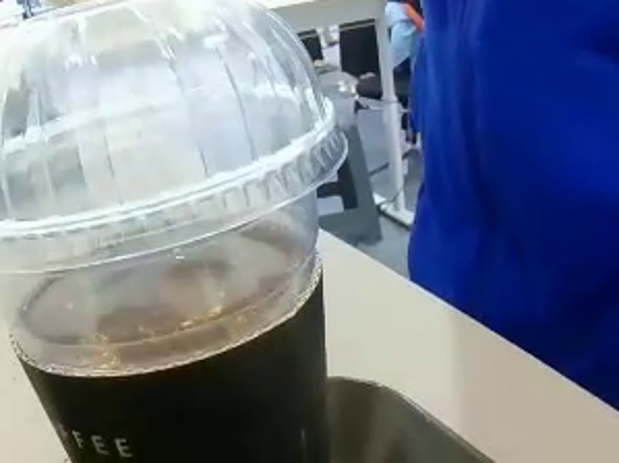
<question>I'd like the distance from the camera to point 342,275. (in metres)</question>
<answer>0.430 meters.</answer>
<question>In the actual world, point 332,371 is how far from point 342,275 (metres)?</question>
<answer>0.096 meters.</answer>
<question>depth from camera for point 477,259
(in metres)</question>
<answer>0.480 meters.</answer>
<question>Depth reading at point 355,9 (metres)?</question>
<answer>2.166 meters.</answer>
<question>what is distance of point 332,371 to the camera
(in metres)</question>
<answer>0.342 meters.</answer>
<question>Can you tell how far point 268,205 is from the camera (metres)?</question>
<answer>0.134 meters.</answer>
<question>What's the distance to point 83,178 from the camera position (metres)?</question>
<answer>0.125 meters.</answer>
